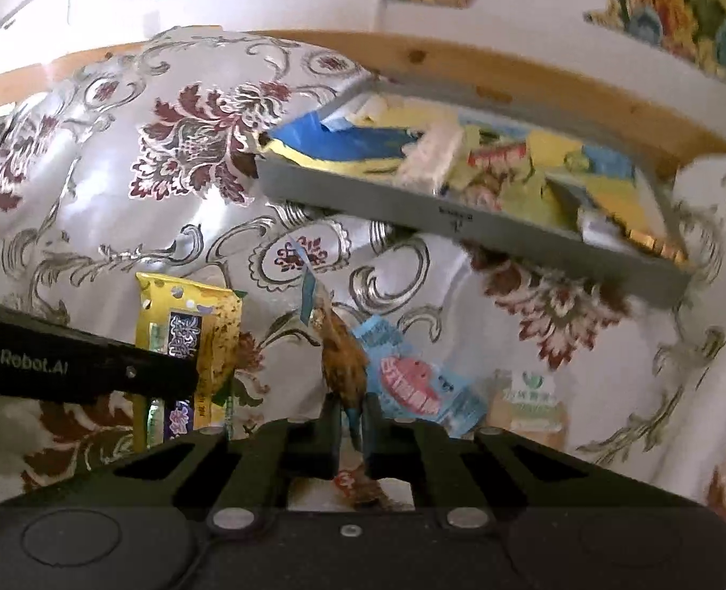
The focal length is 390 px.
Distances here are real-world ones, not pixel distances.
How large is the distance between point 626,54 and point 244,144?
20.09 inches

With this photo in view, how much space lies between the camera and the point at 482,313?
25.5cm

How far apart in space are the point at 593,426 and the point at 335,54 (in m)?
0.488

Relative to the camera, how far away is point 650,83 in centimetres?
38.3

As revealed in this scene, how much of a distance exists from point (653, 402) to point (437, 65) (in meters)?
0.456

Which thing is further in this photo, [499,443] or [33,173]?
[33,173]

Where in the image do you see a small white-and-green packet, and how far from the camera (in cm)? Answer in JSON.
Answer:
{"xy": [529, 399], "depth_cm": 20.0}

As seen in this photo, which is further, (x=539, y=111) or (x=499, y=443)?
(x=539, y=111)

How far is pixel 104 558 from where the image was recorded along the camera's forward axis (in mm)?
37

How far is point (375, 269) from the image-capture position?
0.872 feet

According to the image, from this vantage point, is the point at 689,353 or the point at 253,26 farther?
the point at 253,26

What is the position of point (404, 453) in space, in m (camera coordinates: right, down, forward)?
(0.010, 0.036, 0.087)

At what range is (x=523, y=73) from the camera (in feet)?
1.360

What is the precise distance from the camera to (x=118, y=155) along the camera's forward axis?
308mm

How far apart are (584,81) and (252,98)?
39.2 centimetres

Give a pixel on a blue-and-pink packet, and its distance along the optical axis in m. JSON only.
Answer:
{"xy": [417, 383], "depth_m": 0.224}

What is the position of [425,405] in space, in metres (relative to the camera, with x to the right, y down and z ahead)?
(0.035, 0.062, 0.216)

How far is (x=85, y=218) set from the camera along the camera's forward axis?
27.9 cm

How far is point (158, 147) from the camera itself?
1.083ft
